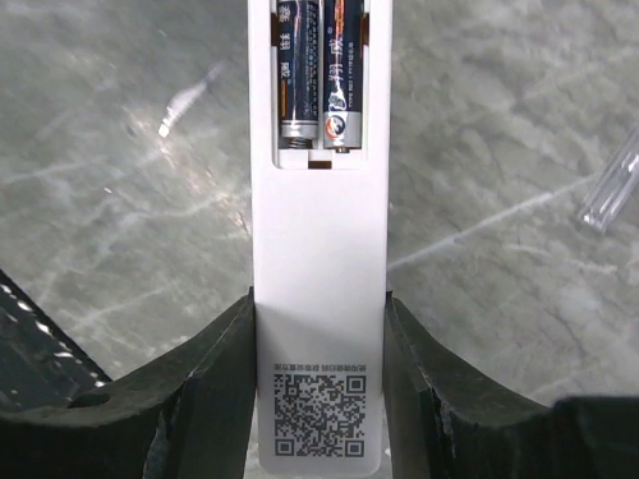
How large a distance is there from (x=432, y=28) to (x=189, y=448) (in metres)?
0.183

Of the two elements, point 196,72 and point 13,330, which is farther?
point 13,330

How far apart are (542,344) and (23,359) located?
235 mm

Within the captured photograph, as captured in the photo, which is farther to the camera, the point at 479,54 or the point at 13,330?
the point at 13,330

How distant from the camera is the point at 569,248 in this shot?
20.2cm

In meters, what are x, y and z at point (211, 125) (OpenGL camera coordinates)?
(-0.046, 0.049, -0.217)

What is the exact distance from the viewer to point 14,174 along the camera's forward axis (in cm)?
23.1

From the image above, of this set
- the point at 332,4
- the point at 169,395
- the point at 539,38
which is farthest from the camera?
the point at 539,38

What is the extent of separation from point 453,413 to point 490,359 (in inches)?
6.23

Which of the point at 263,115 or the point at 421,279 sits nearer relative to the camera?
the point at 263,115

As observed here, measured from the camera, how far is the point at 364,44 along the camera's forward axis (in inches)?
5.04

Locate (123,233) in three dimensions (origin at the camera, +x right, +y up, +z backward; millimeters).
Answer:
(-87, 3, -227)

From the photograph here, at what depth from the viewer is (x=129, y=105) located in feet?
0.723

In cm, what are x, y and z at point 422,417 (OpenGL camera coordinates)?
(1.4, -2.4, -6.7)

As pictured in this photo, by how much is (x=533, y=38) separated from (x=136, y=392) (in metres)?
0.194

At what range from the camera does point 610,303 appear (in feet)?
0.664

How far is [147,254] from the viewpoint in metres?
0.226

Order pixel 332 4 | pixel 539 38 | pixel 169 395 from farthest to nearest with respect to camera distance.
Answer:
pixel 539 38 > pixel 332 4 > pixel 169 395

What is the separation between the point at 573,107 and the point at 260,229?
14.3 centimetres

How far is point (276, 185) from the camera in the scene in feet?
0.430

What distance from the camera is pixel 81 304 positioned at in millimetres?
233

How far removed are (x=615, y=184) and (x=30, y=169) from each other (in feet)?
0.826

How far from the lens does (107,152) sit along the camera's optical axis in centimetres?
22.4
